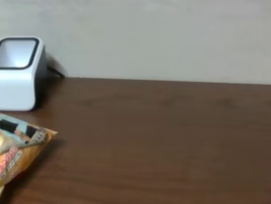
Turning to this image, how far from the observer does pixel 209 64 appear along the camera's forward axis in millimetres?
593

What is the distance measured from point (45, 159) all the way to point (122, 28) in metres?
0.282

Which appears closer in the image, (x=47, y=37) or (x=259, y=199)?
(x=259, y=199)

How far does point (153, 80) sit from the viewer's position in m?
0.613

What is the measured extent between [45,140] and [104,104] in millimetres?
168

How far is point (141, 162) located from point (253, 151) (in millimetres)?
140

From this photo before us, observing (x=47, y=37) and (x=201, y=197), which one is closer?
(x=201, y=197)

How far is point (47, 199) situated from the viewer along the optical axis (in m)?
0.332

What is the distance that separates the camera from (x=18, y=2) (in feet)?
1.864

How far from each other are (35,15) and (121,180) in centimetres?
36.0

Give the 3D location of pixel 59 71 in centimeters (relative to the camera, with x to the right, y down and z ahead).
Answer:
(-14.6, -5.9, 62.2)

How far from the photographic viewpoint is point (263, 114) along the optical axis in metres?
0.503

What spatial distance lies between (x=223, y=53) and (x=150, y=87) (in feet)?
0.445

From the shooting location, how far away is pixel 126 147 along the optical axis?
42.0 cm

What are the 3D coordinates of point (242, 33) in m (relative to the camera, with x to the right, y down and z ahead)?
(0.172, -0.110, 0.566)

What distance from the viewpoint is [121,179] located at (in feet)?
1.197

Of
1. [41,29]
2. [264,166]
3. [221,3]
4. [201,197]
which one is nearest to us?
[201,197]

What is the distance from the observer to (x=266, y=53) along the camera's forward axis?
577mm

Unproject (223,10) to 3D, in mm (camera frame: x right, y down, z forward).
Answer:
(138, -144, 551)

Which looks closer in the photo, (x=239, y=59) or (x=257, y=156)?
(x=257, y=156)

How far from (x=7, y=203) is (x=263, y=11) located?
0.470m

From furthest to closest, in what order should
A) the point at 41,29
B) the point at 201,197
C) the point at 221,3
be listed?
1. the point at 41,29
2. the point at 221,3
3. the point at 201,197

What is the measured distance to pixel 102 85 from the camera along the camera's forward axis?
593 mm
